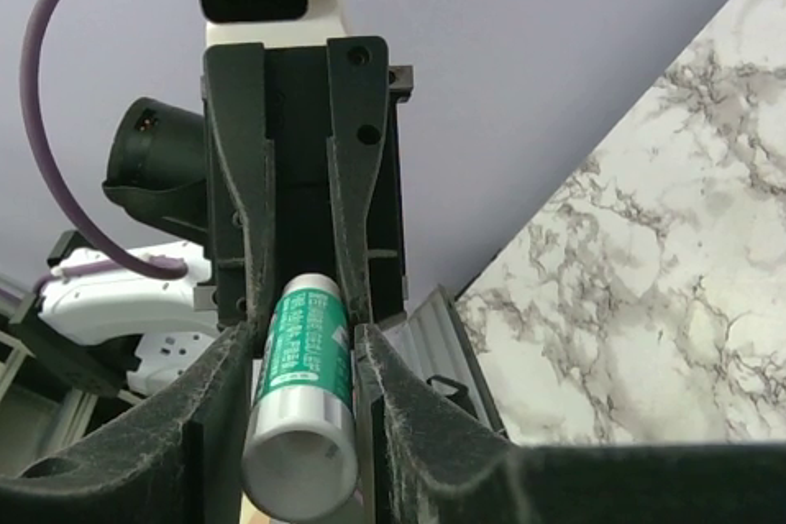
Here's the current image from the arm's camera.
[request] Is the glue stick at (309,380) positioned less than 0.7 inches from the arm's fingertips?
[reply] No.
